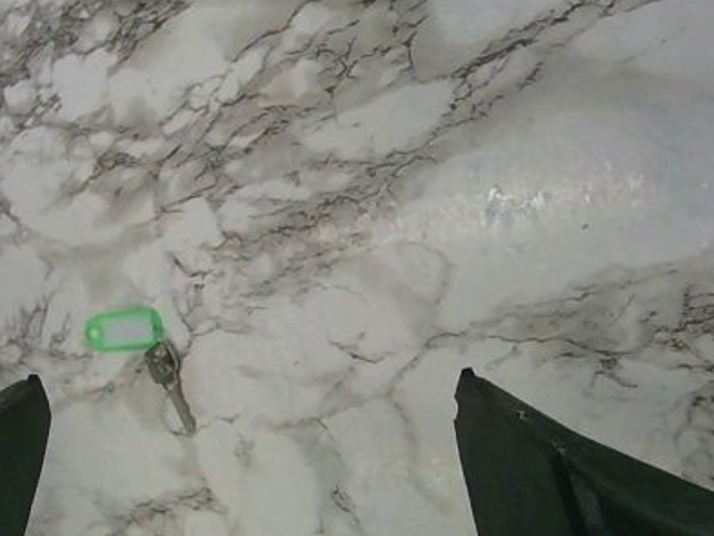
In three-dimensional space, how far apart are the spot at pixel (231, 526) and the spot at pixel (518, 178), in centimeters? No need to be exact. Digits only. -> 23
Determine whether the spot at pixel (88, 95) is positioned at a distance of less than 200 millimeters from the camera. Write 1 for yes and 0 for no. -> 0
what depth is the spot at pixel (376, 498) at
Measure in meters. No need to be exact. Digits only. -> 0.32
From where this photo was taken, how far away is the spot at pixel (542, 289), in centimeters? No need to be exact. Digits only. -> 28
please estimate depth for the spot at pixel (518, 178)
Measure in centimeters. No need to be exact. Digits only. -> 28
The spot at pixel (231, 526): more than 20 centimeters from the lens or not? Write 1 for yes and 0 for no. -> 1
